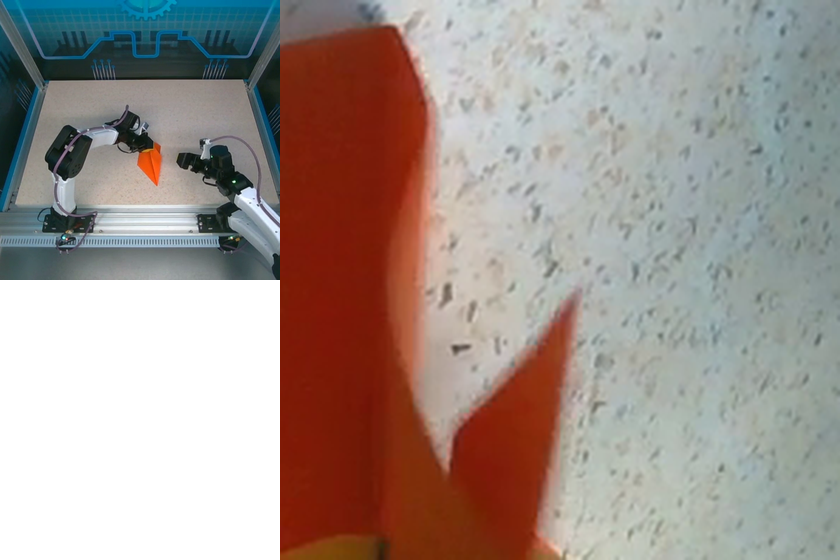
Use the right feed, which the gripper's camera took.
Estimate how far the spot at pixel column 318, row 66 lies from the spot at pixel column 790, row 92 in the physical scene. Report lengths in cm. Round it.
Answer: 13 cm
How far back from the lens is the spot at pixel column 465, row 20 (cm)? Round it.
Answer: 13 cm
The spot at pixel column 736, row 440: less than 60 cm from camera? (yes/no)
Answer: Yes
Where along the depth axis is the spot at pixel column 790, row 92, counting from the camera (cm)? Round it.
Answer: 22 cm
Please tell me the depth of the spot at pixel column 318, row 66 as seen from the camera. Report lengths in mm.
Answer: 111 mm
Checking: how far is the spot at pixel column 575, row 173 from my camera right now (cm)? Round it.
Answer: 16 cm
